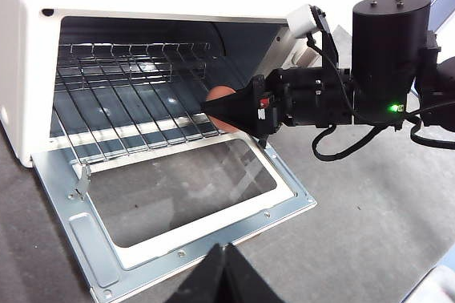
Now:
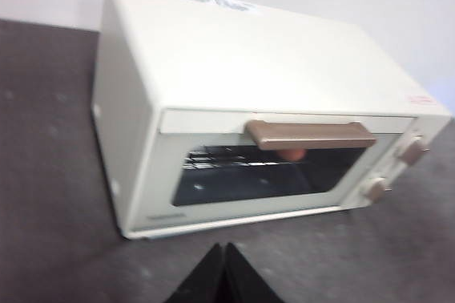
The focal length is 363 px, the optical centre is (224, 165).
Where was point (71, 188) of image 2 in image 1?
out of view
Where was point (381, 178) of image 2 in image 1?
hidden
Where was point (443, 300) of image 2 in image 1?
[340, 192]
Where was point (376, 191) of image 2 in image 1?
hidden
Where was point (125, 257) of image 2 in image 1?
[31, 189]
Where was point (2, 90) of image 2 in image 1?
out of view
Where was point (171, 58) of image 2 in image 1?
out of view
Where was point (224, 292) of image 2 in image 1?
on the gripper
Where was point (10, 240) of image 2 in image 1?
out of view
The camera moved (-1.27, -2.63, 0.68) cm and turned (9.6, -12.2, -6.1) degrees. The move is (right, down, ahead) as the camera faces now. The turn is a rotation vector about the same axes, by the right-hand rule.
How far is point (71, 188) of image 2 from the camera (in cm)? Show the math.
Same point in image 1: out of view, so can't triangulate
Depth by eye ≈ 43.1 cm
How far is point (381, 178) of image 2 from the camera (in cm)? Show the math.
Same point in image 1: hidden, so can't triangulate
Depth by eye ≈ 48.6 cm
